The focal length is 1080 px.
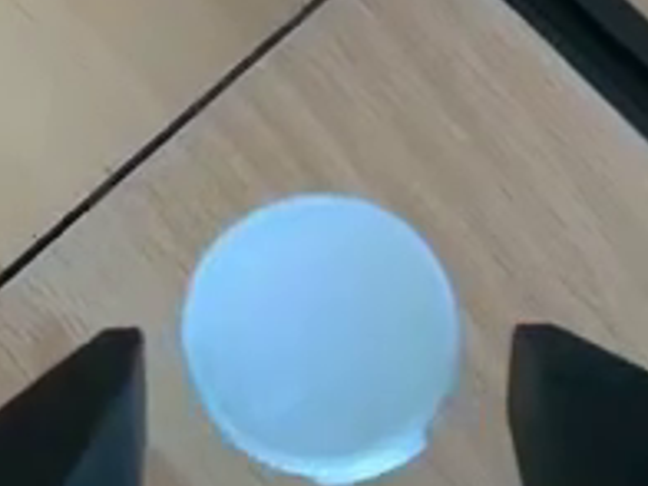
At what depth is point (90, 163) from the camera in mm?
204

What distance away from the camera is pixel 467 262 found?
15.3 cm

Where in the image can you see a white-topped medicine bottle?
(322, 332)

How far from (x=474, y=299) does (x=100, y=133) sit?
8.7 cm

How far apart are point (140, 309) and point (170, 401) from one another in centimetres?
1.6

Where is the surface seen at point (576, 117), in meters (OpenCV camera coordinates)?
(0.035, -0.018, 0.153)

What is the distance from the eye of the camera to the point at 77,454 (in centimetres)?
7.4

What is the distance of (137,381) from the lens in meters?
0.090

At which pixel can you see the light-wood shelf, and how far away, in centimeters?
[580,100], 15.3 centimeters

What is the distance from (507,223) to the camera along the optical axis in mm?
153

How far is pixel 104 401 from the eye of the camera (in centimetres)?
8.4

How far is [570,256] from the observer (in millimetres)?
153

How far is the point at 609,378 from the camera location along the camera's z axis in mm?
93

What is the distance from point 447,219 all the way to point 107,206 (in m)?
0.050

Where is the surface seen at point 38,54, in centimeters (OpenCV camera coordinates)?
(-5.8, -3.8, 21.0)
